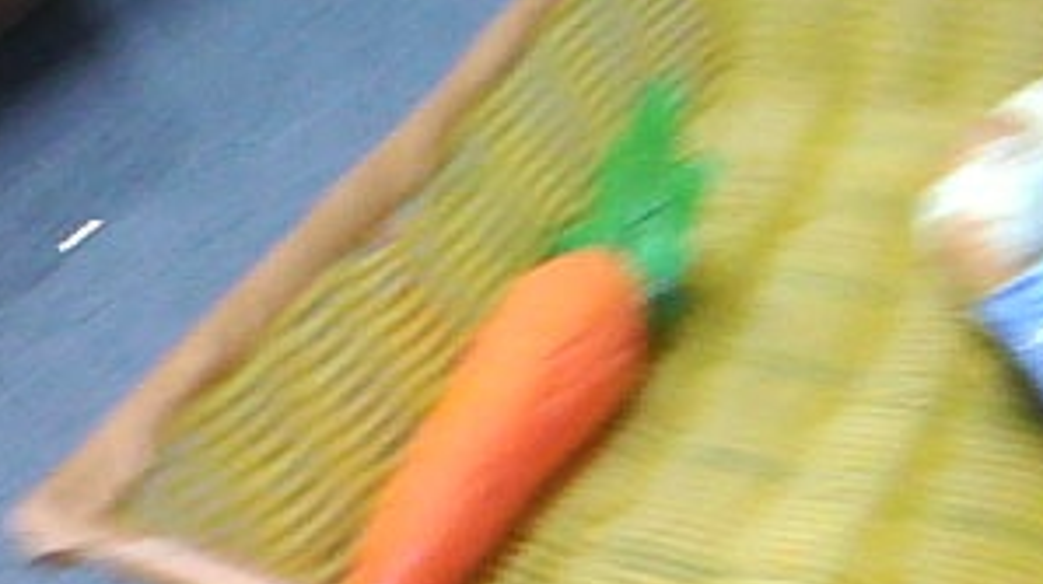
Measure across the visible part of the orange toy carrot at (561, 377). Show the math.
Actual span ≈ 4.1 cm
Opposite edges: (483, 321), (614, 415)
Apparent span = √((614 − 483)² + (415 − 321)²) = 161 px
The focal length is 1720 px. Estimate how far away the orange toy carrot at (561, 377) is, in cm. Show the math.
Depth = focal length × actual span ÷ apparent span = 1720 × 4.1 ÷ 161 = 43.8 cm
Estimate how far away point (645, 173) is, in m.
0.471
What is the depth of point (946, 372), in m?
0.481
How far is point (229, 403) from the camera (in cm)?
37.1
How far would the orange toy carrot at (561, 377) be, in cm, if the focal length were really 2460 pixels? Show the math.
Depth = focal length × actual span ÷ apparent span = 2460 × 4.1 ÷ 161 = 62.6 cm
